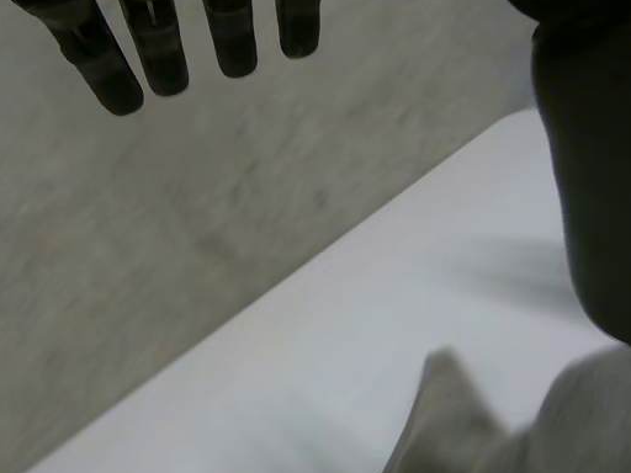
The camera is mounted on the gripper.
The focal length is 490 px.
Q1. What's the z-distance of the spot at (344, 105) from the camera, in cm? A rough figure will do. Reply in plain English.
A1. The spot at (344, 105) sits 75 centimeters from the camera.

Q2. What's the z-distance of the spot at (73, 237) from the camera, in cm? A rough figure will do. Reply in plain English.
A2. Relative to the camera, the spot at (73, 237) sits at a depth of 58 centimeters.

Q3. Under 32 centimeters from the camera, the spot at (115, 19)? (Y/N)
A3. N.

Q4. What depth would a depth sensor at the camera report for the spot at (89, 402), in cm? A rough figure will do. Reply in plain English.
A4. The range from the camera to the spot at (89, 402) is 61 centimeters.

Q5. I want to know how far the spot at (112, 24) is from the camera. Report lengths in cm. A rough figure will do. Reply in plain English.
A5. The camera is separated from the spot at (112, 24) by 57 centimeters.

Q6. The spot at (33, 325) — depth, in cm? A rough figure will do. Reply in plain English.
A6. Looking through the camera, the spot at (33, 325) is about 57 centimeters away.

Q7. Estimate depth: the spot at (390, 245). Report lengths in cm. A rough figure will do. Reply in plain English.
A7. In camera coordinates, the spot at (390, 245) has a depth of 68 centimeters.

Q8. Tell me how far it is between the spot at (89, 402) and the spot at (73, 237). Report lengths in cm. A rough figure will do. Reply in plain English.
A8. A string stretched from the spot at (89, 402) to the spot at (73, 237) would measure 21 centimeters.

